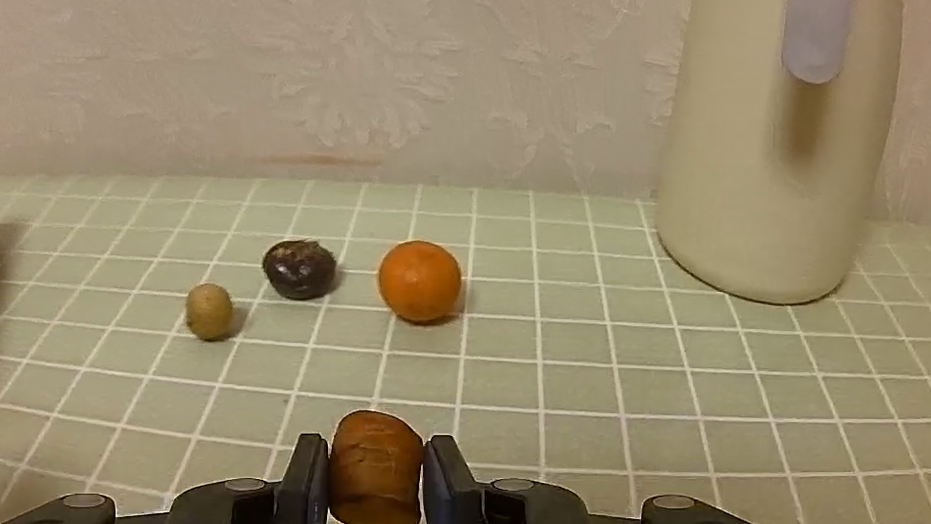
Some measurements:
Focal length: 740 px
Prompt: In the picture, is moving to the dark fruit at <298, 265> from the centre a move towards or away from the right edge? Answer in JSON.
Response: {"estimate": "away from"}

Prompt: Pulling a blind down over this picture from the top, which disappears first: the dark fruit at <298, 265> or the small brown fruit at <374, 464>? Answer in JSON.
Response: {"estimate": "the dark fruit"}

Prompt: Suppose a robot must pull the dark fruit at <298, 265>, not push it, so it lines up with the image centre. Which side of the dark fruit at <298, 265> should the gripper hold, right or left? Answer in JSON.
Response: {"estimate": "right"}

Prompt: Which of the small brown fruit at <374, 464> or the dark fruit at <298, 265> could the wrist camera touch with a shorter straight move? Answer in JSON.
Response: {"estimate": "the small brown fruit"}

